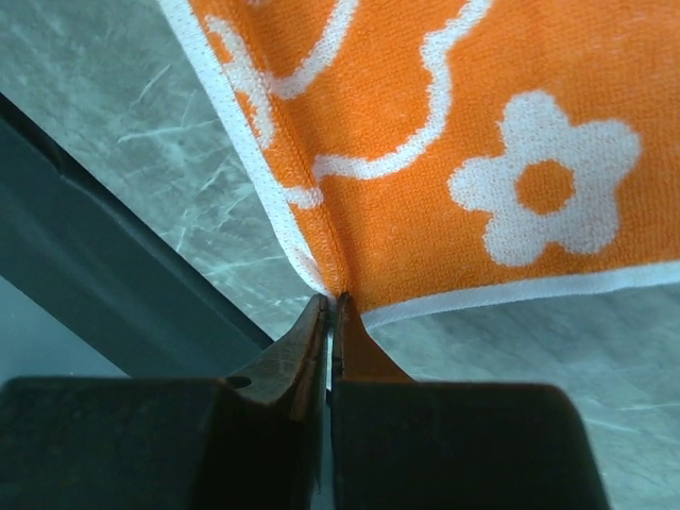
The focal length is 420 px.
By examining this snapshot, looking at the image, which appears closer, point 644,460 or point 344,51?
point 344,51

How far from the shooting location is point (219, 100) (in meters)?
0.13

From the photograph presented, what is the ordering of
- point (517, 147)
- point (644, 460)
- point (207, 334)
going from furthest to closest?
point (207, 334) > point (644, 460) > point (517, 147)

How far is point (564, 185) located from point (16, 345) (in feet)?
1.29

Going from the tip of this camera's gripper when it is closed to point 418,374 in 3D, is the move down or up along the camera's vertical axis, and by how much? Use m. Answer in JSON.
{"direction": "down", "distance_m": 0.041}

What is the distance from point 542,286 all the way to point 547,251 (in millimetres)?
14

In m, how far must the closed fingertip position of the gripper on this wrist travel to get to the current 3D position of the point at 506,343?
0.08

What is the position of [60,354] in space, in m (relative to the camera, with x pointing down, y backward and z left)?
(0.075, -0.307, 0.214)

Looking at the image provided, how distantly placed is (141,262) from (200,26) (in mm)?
139

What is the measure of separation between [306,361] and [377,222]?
0.229 feet

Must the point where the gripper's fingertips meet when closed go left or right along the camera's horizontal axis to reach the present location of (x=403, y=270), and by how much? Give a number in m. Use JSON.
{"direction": "right", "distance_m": 0.025}

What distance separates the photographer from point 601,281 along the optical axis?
0.434 ft

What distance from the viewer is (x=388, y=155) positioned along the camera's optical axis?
0.13 metres

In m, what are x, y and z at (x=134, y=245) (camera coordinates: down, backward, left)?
(-0.004, -0.217, 0.112)

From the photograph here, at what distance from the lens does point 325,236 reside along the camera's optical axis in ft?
0.47

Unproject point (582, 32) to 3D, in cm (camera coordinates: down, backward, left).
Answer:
(-5.6, -10.4, -5.9)

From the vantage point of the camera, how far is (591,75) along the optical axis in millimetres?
108

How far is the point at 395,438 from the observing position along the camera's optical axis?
0.101 ft

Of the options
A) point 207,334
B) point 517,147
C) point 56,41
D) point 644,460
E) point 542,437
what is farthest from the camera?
point 207,334

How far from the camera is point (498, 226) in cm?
13.4

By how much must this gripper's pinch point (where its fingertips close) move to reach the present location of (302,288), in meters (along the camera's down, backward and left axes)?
(-0.002, -0.048, 0.016)

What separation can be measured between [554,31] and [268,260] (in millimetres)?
139

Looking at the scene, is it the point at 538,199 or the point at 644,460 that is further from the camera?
the point at 644,460

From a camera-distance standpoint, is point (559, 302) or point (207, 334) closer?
point (559, 302)

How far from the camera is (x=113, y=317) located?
0.26m

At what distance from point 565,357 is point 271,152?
0.14m

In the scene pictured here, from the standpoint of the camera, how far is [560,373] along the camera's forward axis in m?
0.17
